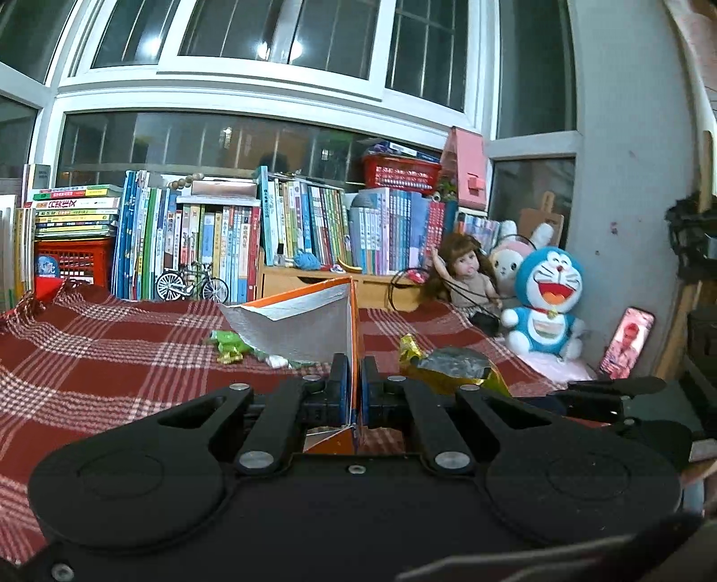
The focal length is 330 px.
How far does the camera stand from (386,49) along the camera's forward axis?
87.4 cm

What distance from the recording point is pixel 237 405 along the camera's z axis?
8.1 cm

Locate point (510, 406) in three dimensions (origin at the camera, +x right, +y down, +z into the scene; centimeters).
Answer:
(4.2, 3.4, 7.9)

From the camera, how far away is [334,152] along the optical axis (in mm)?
1044

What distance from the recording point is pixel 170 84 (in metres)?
0.730

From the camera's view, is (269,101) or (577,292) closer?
(577,292)

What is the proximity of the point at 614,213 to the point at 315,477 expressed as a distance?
32.26 inches

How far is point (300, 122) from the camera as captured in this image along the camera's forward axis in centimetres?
93.1

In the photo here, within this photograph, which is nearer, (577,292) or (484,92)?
(577,292)

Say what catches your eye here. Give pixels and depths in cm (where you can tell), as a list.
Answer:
- blue cat toy (545, 305): 64.5 cm
- phone (628, 340): 50.5 cm
- flattened orange carton (314, 327)
- doll (462, 278): 81.9 cm
- red checked cloth (112, 358): 37.3 cm
- toy bicycle (193, 282): 72.3 cm

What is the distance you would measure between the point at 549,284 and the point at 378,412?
67.7 cm

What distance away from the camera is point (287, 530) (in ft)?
0.134

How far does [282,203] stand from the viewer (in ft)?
2.644

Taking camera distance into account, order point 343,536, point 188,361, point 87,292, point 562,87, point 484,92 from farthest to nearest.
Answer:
point 484,92, point 562,87, point 87,292, point 188,361, point 343,536

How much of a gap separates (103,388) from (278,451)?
0.393 metres

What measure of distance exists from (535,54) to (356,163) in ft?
2.497

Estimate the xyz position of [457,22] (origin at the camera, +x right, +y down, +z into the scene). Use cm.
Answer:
(41.1, -105.5, 101.1)

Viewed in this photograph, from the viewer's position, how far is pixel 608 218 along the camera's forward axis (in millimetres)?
601
